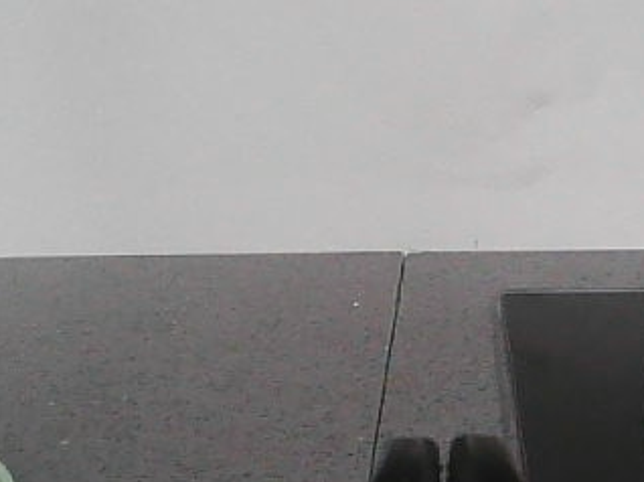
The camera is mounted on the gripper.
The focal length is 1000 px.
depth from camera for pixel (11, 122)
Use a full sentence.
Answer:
Measured from the camera, pixel (11, 122) is 27.1 inches away.
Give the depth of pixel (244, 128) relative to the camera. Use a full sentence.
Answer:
The scene depth at pixel (244, 128) is 26.4 inches.
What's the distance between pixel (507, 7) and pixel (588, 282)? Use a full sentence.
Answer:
The segment joining pixel (507, 7) and pixel (588, 282) has a length of 8.1 inches.
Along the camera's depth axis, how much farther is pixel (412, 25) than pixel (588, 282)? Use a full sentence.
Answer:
Taking pixel (588, 282) as the reference, pixel (412, 25) is farther away by 4.8 inches.
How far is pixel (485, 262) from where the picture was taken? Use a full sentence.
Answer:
Pixel (485, 262) is at a depth of 21.6 inches.
